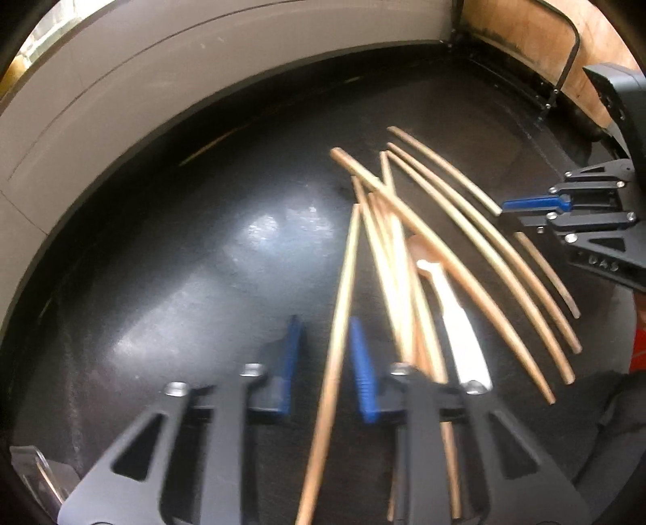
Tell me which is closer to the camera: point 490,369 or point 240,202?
point 490,369

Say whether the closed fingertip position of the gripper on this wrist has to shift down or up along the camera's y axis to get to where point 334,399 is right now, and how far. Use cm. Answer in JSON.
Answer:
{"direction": "down", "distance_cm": 3.3}

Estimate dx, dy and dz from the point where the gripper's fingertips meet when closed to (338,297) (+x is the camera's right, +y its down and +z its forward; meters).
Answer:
(0.009, -0.016, 0.001)

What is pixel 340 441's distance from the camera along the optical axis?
100 millimetres

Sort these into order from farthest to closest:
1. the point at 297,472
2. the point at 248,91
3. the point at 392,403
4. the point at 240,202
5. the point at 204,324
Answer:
the point at 248,91
the point at 240,202
the point at 204,324
the point at 297,472
the point at 392,403

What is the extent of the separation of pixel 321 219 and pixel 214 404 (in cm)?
12.0

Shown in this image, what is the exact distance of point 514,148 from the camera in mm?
198

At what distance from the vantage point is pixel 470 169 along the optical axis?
0.175 meters

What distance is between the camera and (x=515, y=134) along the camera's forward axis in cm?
21.3

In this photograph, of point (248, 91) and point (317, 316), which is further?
point (248, 91)

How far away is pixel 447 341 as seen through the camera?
119mm

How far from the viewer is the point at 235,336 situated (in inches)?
4.83

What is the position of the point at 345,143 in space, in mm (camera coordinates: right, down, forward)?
(18, -96, 184)

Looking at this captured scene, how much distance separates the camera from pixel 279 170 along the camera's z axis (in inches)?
6.74

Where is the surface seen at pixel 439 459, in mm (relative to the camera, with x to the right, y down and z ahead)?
(28, 47, 40)

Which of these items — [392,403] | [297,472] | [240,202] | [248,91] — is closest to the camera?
[392,403]

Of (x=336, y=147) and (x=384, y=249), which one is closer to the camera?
(x=384, y=249)

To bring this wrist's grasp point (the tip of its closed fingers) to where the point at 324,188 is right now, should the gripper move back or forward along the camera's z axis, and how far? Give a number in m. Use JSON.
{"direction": "forward", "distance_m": 0.033}

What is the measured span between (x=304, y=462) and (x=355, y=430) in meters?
0.032

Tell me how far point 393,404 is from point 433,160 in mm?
184

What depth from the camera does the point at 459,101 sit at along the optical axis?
233mm

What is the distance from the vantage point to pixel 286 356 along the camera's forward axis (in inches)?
3.57

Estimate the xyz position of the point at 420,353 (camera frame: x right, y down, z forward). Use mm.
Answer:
(50, 47, 115)

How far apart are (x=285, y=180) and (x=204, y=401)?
0.145 m

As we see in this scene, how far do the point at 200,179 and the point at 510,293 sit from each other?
9.47 inches

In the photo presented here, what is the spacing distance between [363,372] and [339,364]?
0.038 meters

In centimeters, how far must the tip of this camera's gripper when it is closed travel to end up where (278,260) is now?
4.5
